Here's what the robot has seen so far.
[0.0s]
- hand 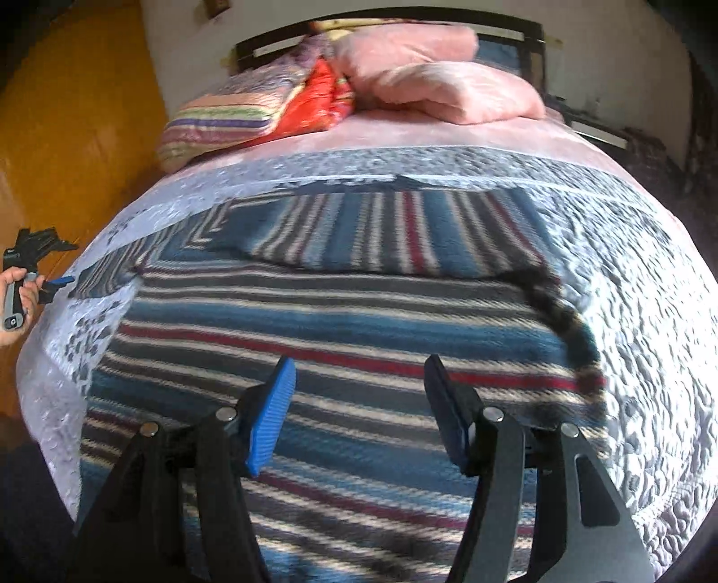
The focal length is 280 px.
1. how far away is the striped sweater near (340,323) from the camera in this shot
~0.226m.
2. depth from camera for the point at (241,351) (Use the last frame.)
~0.217m.
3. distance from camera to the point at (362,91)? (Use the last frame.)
~0.764m.
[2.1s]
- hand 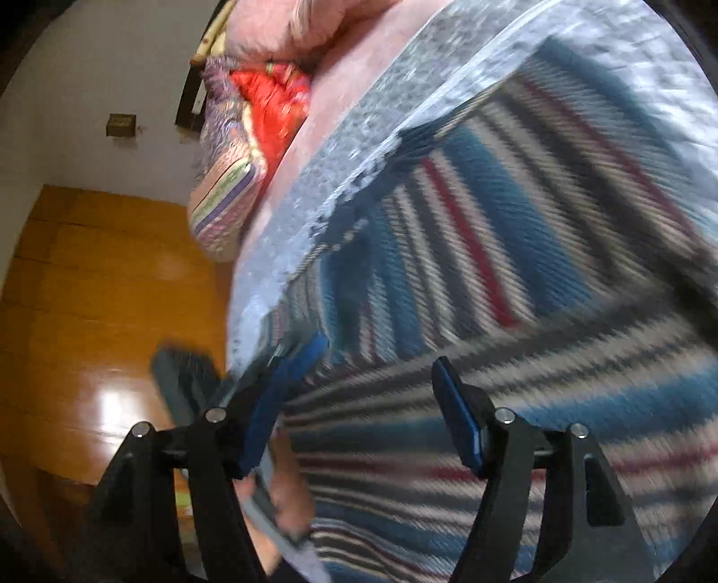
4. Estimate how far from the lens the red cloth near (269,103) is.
~0.582m.
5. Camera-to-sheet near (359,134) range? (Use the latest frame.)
~0.350m.
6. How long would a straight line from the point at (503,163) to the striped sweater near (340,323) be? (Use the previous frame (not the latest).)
~0.435m.
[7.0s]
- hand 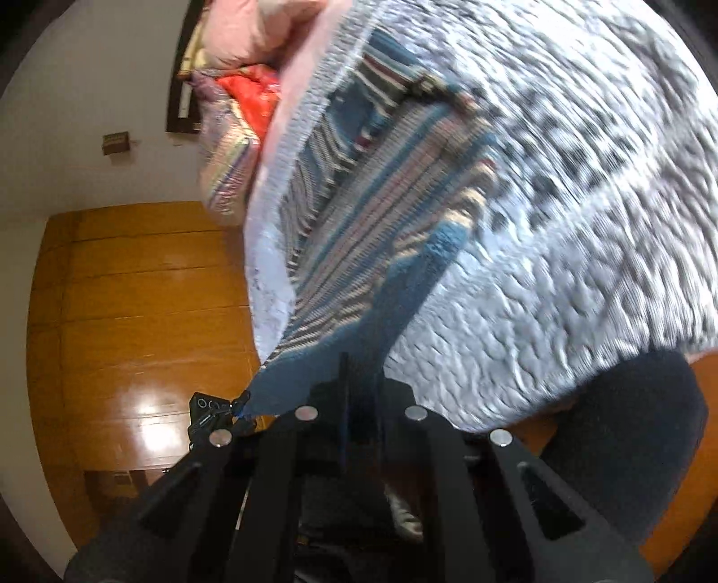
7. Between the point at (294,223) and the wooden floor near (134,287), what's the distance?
~1.989m.
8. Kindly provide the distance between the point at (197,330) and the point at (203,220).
~1.068m.
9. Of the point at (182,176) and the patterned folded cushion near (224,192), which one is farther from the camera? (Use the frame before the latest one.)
The point at (182,176).
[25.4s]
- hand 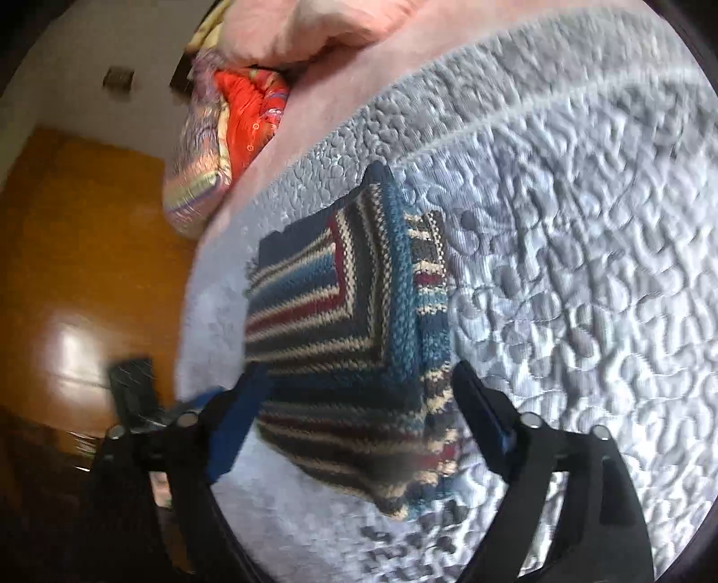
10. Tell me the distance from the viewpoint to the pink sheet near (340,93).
~0.422m.
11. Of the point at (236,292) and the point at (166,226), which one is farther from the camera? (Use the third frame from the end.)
The point at (166,226).
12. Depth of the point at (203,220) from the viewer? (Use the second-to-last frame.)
~2.227m.
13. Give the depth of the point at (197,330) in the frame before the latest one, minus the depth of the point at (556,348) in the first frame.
1.661m.
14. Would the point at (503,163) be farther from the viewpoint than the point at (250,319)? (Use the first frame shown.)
Yep.
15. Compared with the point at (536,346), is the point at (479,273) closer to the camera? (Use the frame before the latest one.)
Nope.
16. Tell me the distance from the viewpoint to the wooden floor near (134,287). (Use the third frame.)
~1.684m.
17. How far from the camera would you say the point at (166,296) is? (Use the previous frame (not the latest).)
~1.807m.
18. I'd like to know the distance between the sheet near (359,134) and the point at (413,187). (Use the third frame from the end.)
~0.188m.
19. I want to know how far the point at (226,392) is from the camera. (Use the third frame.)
~1.750m.
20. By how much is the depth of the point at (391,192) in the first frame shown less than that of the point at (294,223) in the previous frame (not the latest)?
0.266m.
